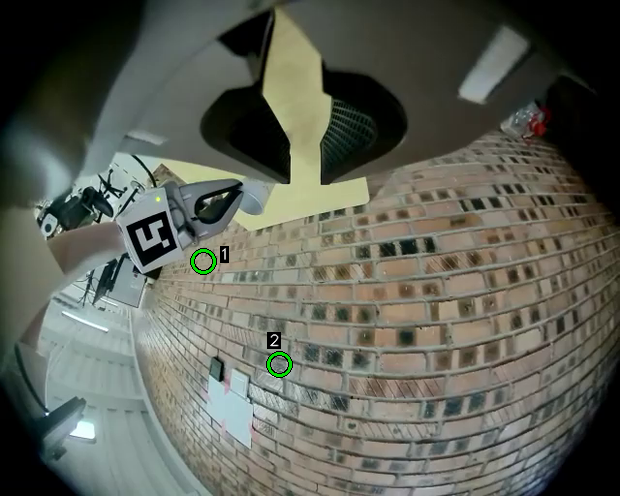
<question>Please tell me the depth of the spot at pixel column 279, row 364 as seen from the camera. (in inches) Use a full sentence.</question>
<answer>In camera coordinates, the spot at pixel column 279, row 364 has a depth of 15.1 in.</answer>
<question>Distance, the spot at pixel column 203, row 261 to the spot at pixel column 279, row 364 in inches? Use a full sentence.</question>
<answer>Measured in 3D, the distance from the spot at pixel column 203, row 261 to the spot at pixel column 279, row 364 is 35.7 in.</answer>
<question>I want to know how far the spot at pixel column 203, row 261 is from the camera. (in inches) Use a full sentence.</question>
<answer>The camera is separated from the spot at pixel column 203, row 261 by 36.6 in.</answer>
